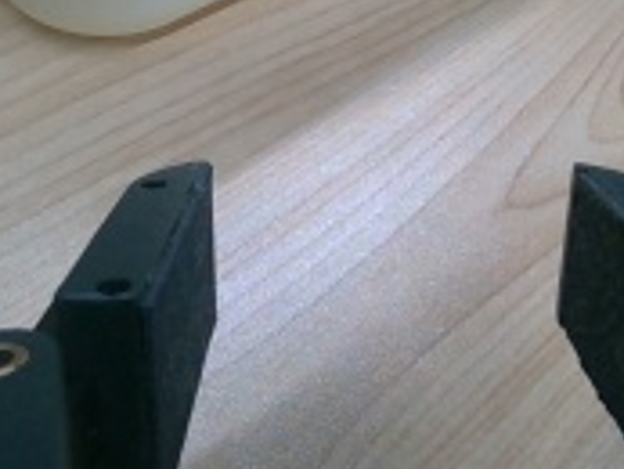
What distance separates the surface at <301, 319> from the camera?
A) 0.306 metres
B) 0.136 metres
C) 0.204 metres
B
closer one? the surface at <384, 41> / the surface at <30, 286>
A) the surface at <30, 286>
B) the surface at <384, 41>
A
Report the depth value at the surface at <9, 5>.
A) 0.109 metres
B) 0.274 metres
C) 0.173 metres
D) 0.433 metres
C
What's farther from the viewpoint: the surface at <394, 348> or the surface at <23, 391>?
A) the surface at <23, 391>
B) the surface at <394, 348>
B
